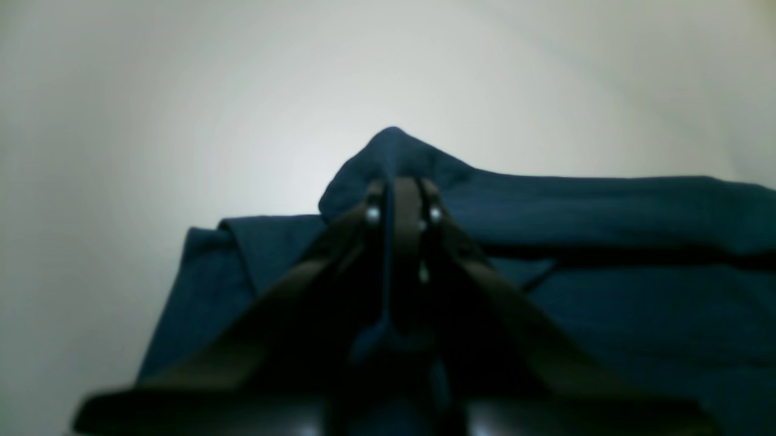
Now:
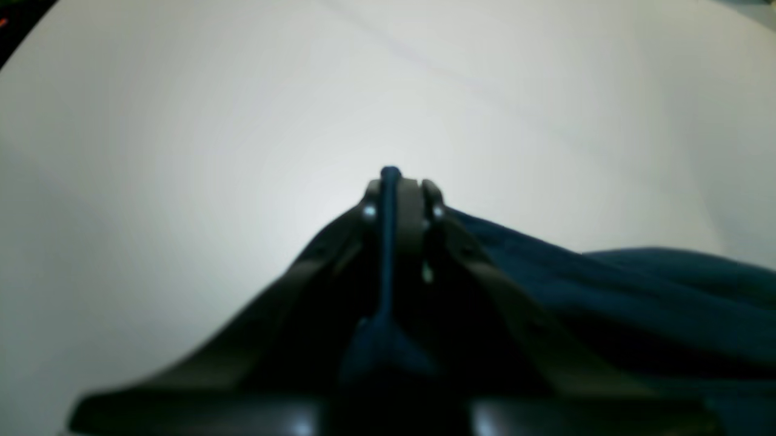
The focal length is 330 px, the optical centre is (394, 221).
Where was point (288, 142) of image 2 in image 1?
[250, 53]
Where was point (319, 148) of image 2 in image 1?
[288, 63]
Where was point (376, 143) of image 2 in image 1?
[358, 62]
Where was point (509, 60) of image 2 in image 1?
out of view
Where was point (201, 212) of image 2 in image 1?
[136, 129]
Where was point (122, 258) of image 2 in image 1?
[31, 178]
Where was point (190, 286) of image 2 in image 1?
[117, 215]
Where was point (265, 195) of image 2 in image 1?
[219, 114]
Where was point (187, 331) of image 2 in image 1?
[109, 269]
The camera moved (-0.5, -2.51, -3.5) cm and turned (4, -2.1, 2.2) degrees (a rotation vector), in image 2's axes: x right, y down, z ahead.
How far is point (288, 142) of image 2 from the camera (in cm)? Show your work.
Match in image 1: (250, 53)
Lens distortion: small
With the camera's turn undone = (250, 53) rotated by (-4, 2.1, -2.2) degrees = (263, 88)
Shift in y = 88 - 142 = -54 px
Pixels from centre = 88 - 221 = -133 px
Depth = (focal length · move down - pixels from centre · move ahead) / shift = (330 · (-2.51) - (-133) · (-3.5)) / (-54) = (-828.3 - 465.5) / (-54) = -1293.8 / (-54) = 24.0 cm
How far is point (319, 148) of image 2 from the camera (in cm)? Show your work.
Match in image 1: (288, 63)
Lens distortion: small
With the camera's turn undone = (288, 63) rotated by (-4, 2.1, -2.2) degrees = (299, 96)
Shift in y = 96 - 148 = -52 px
Pixels from centre = 96 - 221 = -125 px
Depth = (focal length · move down - pixels from centre · move ahead) / shift = (330 · (-2.51) - (-125) · (-3.5)) / (-52) = (-828.3 - 437.5) / (-52) = -1265.8 / (-52) = 24.3 cm
